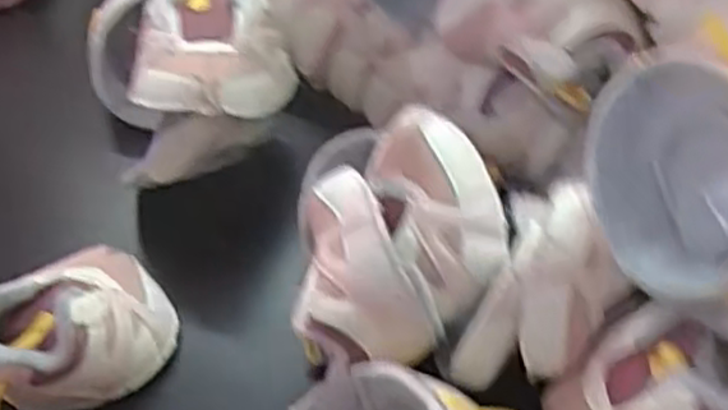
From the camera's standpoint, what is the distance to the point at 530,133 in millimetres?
555

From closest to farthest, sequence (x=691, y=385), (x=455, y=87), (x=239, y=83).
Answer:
1. (x=691, y=385)
2. (x=239, y=83)
3. (x=455, y=87)

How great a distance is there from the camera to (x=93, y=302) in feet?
1.528

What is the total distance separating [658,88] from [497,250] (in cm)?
10.5

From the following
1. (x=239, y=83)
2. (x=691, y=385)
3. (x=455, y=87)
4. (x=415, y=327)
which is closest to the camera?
(x=691, y=385)

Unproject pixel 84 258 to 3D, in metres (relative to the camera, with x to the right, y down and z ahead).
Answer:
(-0.158, 0.030, 0.515)

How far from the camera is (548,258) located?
43.0 cm

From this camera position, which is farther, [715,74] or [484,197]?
[484,197]

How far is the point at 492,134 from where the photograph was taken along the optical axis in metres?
0.559

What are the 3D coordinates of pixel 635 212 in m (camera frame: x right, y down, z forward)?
(0.126, 0.004, 0.425)

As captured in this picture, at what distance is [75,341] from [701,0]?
339 mm

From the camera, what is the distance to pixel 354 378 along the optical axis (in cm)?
43.4

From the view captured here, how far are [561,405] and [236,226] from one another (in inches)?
9.96

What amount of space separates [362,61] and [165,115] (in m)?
0.148

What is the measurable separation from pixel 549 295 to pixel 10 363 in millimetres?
259

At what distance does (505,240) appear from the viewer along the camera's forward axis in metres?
0.444

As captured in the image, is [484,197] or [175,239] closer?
[484,197]

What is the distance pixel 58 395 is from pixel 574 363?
259 mm

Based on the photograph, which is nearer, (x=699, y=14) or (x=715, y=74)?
(x=715, y=74)

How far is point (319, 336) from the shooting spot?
17.20 inches

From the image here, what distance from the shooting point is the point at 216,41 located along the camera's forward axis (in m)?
0.530

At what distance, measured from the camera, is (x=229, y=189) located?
0.600m

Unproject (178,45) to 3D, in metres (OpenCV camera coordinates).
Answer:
(-0.107, -0.092, 0.530)
